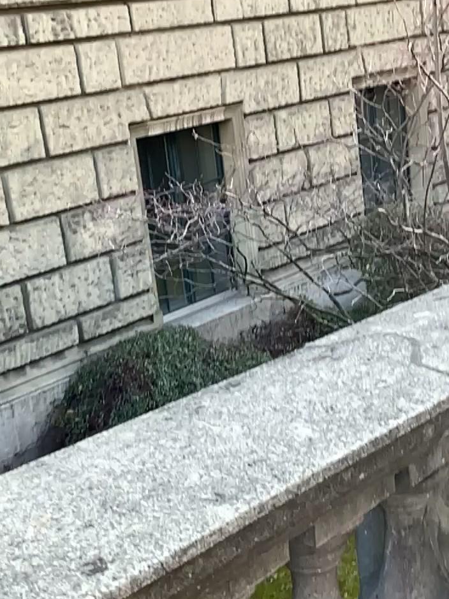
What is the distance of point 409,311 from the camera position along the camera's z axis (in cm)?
185

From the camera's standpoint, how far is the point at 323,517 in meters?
1.52

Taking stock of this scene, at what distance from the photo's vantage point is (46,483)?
1.30 metres

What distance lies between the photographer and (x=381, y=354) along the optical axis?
1633 mm

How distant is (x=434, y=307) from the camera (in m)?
1.86

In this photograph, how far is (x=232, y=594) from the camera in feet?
4.61

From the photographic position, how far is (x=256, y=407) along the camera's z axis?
1.46 meters

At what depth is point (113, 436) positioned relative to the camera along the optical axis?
1.44m

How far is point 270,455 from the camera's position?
1323mm
